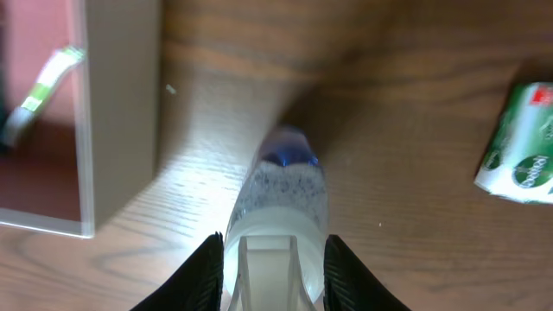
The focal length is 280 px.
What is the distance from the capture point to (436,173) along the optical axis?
24.9 centimetres

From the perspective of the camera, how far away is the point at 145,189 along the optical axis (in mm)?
257

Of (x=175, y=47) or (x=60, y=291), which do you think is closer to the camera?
(x=175, y=47)

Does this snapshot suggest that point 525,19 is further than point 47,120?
No

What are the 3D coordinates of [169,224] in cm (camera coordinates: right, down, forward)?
(-10.7, 7.2, 28.9)

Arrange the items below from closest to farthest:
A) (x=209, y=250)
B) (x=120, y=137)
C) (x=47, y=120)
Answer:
(x=209, y=250) → (x=120, y=137) → (x=47, y=120)

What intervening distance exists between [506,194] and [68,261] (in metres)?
0.438

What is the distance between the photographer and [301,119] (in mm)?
244

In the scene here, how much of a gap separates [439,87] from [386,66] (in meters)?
0.047

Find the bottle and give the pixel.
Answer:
(281, 185)

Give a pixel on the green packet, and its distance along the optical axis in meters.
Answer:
(523,147), 0.208 meters

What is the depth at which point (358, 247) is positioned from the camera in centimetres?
27.8

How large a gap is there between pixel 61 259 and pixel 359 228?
1.081 feet

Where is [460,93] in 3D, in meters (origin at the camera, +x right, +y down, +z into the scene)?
(0.152, -0.049, 0.227)

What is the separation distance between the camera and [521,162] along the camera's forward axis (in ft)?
0.692

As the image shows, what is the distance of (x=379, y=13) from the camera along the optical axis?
8.40 inches

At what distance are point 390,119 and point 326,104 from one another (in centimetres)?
5.6

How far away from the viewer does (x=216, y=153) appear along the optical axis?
261mm

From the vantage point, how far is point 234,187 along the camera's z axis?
0.884 ft
